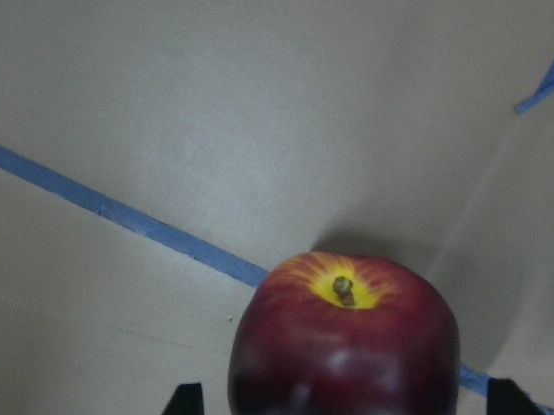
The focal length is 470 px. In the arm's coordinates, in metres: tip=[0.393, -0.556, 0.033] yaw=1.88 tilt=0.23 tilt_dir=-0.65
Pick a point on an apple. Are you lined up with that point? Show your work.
Apple: at (344, 368)
Spot straight below the gripper: (342, 391)
Offset right in the picture: about 0.004 m
Offset up in the picture: about 0.026 m
Picture right, in the arm's axes = (cos(yaw), sin(yaw)) = (cos(1.88), sin(1.88)) = (-0.304, 0.953)
Picture up, in the arm's axes = (-sin(yaw), cos(yaw)) = (-0.953, -0.304)
Move = offset right * picture right + offset up * picture up = 0.004 * (-0.304, 0.953) + 0.026 * (-0.953, -0.304) = (-0.026, -0.004) m
Target = tip + move = (0.393, -0.556) + (-0.026, -0.004) = (0.367, -0.560) m
Length of the move = sqrt((-0.026)^2 + (-0.004)^2) = 0.026 m
Lined up (within 0.02 m)? 0.026 >= 0.02, so no
